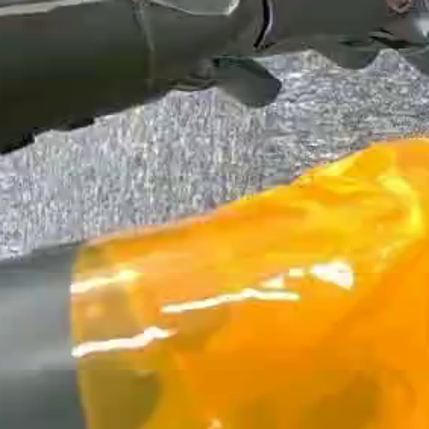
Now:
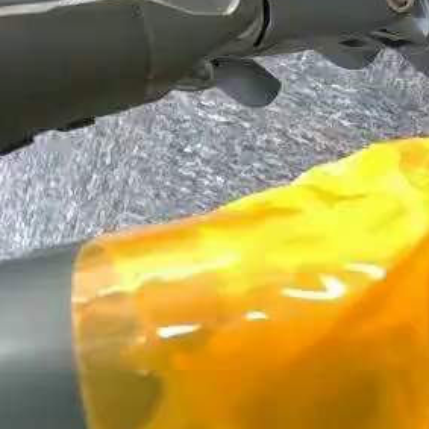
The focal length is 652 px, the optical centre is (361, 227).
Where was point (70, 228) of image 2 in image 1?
hidden
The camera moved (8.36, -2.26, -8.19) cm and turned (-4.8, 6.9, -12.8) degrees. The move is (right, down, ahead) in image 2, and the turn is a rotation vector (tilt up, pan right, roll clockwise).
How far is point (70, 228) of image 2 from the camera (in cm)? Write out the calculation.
Same point in image 1: hidden, so can't triangulate
Depth by eye ≈ 90.8 cm
